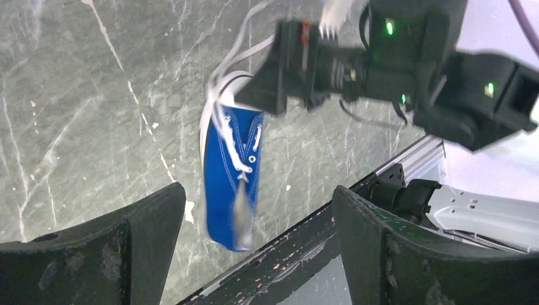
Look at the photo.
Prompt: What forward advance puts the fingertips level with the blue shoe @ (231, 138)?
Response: About 17.4 centimetres

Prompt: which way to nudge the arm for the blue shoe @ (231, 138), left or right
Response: Left

